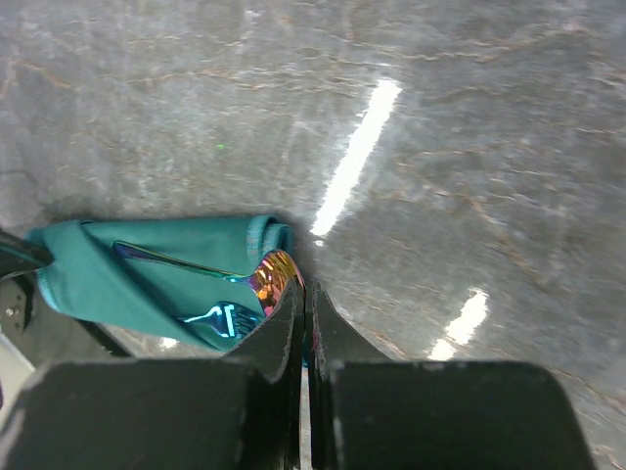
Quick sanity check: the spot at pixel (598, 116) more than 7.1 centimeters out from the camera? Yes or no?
yes
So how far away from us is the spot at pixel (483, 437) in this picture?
roughly 3.0 centimeters
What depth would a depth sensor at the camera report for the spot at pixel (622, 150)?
roughly 14.1 centimeters
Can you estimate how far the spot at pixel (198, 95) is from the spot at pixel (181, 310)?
roughly 14.3 centimeters
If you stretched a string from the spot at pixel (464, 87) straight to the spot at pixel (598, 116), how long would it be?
roughly 5.0 centimeters
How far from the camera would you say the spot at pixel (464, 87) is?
roughly 16.0 centimeters
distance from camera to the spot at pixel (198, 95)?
roughly 22.7 centimeters
